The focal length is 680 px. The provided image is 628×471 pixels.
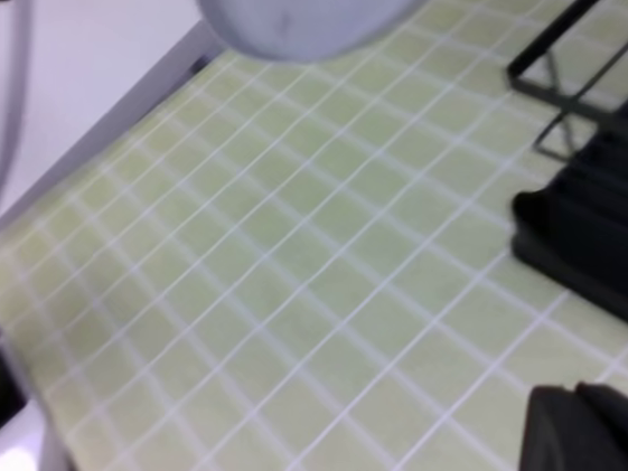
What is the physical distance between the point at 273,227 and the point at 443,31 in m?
0.237

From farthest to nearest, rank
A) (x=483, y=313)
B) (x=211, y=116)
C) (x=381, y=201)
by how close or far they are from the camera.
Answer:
(x=211, y=116)
(x=381, y=201)
(x=483, y=313)

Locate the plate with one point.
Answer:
[308,9]

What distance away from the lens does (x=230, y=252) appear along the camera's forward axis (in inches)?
21.16

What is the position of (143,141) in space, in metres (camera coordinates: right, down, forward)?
(-0.169, -0.093, 0.676)

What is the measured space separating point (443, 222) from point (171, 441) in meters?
0.239

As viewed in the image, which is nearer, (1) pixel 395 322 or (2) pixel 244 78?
(1) pixel 395 322

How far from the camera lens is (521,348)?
0.399 m

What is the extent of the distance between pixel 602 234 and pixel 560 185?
43 mm

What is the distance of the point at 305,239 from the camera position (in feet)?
1.691

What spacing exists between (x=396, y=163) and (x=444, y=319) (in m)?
0.148

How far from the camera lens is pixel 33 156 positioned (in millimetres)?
729

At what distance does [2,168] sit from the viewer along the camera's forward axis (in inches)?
29.09

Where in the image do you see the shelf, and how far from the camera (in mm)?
[610, 238], 408 mm

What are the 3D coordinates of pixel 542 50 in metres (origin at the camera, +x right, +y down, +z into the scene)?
(0.119, -0.096, 0.366)

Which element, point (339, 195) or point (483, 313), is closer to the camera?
point (483, 313)

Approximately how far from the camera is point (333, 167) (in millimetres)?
555

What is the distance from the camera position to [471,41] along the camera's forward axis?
58.8 centimetres

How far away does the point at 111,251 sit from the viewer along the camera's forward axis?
23.42 inches
